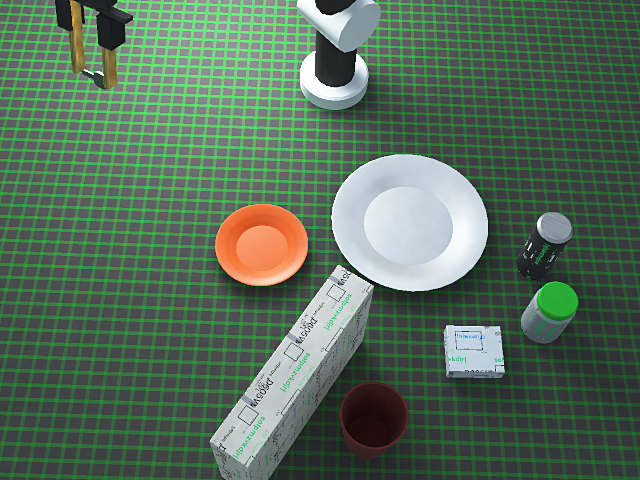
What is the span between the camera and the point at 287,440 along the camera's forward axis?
1.121 m

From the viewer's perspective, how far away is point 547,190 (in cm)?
139.1

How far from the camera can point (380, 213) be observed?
1356mm

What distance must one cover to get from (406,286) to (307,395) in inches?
11.32

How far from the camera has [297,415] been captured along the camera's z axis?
42.69 inches

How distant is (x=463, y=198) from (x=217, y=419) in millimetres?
535

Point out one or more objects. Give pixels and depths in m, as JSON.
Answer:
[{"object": "plate", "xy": [409, 222], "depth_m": 1.349}, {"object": "box", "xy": [474, 352], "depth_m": 1.221}]

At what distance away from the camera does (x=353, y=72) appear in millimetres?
1435

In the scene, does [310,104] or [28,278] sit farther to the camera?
[310,104]

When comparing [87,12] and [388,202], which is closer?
[388,202]

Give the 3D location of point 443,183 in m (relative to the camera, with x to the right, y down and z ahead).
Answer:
(0.207, -0.095, 1.377)

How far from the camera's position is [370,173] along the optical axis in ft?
4.519

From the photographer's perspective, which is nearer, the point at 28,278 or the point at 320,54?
the point at 28,278

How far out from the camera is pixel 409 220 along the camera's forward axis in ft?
4.433

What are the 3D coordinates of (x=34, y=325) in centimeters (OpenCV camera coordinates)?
(-43.4, 13.0, 125.0)

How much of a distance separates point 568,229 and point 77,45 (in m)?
0.723

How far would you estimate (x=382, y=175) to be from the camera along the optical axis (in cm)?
138.1

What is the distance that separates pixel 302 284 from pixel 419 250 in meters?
0.197
